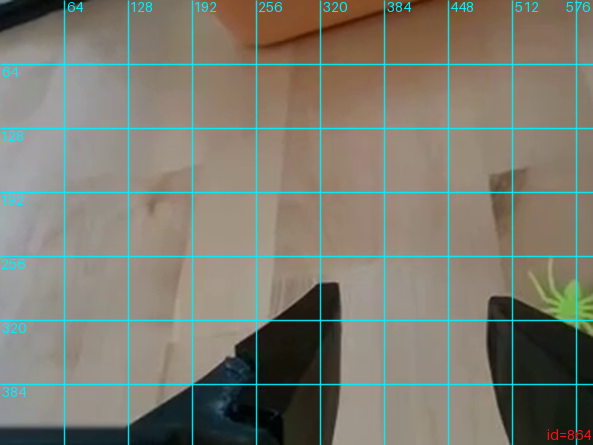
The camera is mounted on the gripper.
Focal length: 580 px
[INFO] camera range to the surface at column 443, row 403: 18.8 cm.
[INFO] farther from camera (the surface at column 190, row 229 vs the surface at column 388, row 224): The surface at column 190, row 229.
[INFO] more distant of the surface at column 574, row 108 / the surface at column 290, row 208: The surface at column 290, row 208.
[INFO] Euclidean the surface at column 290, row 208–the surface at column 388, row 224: 5.0 cm.
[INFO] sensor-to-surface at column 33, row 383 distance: 27.2 cm.
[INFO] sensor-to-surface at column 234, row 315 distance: 24.4 cm.
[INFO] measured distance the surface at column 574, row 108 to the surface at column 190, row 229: 18.1 cm.
